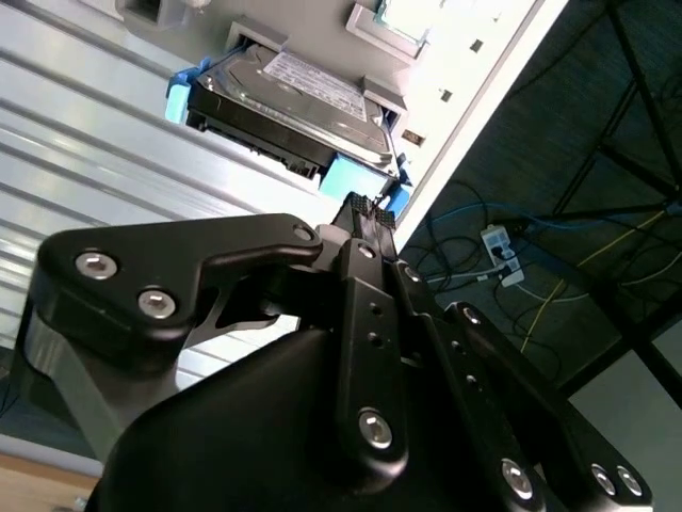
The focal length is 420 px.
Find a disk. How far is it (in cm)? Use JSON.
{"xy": [304, 91], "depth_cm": 22.3}
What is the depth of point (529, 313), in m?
1.47
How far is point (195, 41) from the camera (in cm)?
30.0
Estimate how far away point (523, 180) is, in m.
1.21
